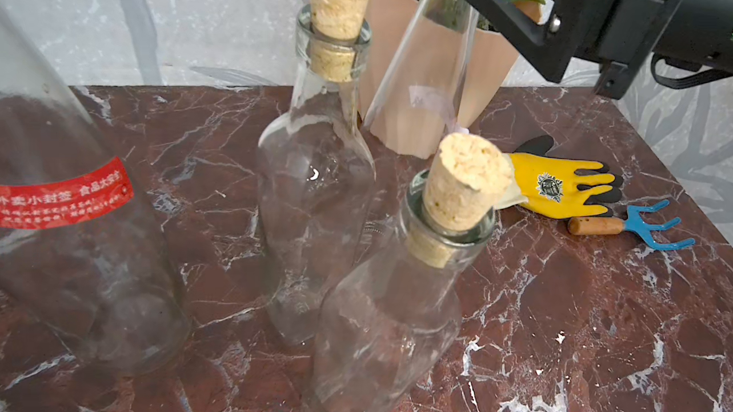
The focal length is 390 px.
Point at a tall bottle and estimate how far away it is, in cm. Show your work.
Pixel: (316, 164)
Edge pixels: (257, 153), (369, 151)
Size in pixels = √((369 − 257)² + (153 − 151)²) = 112 px
Physical size ≈ 5.6 cm
Distance = focal length × physical size ÷ size in pixels = 390 × 5.6 ÷ 112 = 19.5 cm
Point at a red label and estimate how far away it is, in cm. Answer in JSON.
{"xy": [106, 183], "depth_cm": 17.2}
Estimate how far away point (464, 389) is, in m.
0.357
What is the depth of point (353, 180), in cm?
20.4
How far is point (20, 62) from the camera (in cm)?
13.4
